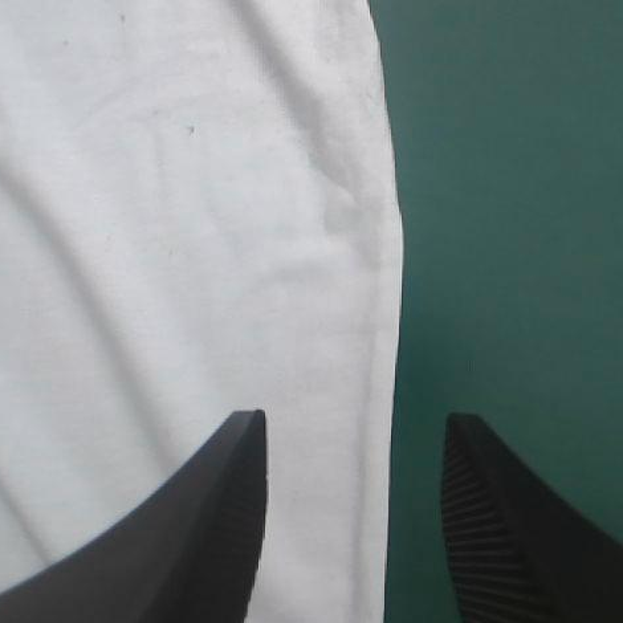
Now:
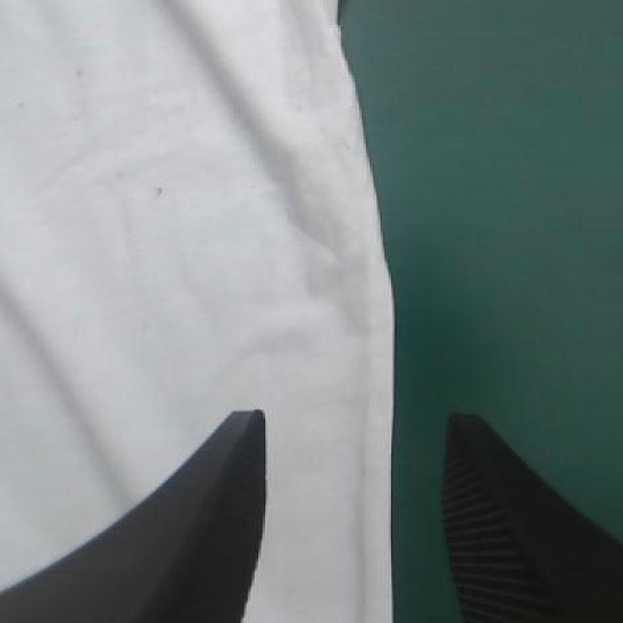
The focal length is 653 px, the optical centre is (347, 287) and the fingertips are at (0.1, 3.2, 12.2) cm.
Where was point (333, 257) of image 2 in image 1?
[351, 198]
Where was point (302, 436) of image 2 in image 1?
[314, 360]
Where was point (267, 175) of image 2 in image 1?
[292, 121]
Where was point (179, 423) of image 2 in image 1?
[200, 342]
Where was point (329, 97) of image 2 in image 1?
[355, 51]
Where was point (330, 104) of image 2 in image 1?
[356, 58]
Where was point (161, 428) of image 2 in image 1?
[182, 346]
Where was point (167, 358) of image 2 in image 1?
[191, 282]
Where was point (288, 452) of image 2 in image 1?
[300, 374]
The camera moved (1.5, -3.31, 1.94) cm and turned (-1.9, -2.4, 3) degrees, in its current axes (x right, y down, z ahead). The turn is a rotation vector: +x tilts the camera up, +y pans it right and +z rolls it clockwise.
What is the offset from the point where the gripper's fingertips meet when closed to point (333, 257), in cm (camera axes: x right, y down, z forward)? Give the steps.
Same point in image 1: (351, 198)
Lens distortion: small
With the camera's turn undone = (351, 198) rotated by (1.9, 2.4, -3) degrees = (373, 175)
Disparity in y = 175 − 257 = -82 px
Pixels from centre = 175 − 287 = -112 px
Depth = (focal length × move down − pixels from centre × move ahead) ÷ disparity = (653 × (-3.31) − (-112) × 1.94) ÷ (-82) = (-2161.43 − (-217.28)) ÷ (-82) = -1944.15 ÷ (-82) = 23.7 cm
Right of the camera = (x − centre x) × depth ÷ focal length = (333 − 347) × 23.7 ÷ 653 = -0.5 cm
Down from the camera = (y − centre y) × depth ÷ focal length = (257 − 287) × 23.7 ÷ 653 = -1.1 cm
Offset = (right, down, depth) − fingertips = (-0.5, -1.1, 23.7) − (0.1, 3.2, 12.2) = (-0.6, -4.3, 11.5) cm
Between the fingers? no
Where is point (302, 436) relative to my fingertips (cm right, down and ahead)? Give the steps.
Same point in image 1: (314, 360)
Lens distortion: small
With the camera's turn undone = (314, 360) rotated by (1.9, 2.4, -3) degrees = (345, 339)
Disparity in y = 339 − 436 = -97 px
Pixels from centre = 339 − 287 = 52 px
Depth = (focal length × move down − pixels from centre × move ahead) ÷ disparity = (653 × (-3.31) − 52 × 1.94) ÷ (-97) = (-2161.43 − 100.88) ÷ (-97) = -2262.31 ÷ (-97) = 23.3 cm
Right of the camera = (x − centre x) × depth ÷ focal length = (302 − 347) × 23.3 ÷ 653 = -1.6 cm
Down from the camera = (y − centre y) × depth ÷ focal length = (436 − 287) × 23.3 ÷ 653 = 5.3 cm
Offset = (right, down, depth) − fingertips = (-1.6, 5.3, 23.3) − (0.1, 3.2, 12.2) = (-1.7, 2.1, 11.1) cm
Between the fingers? no
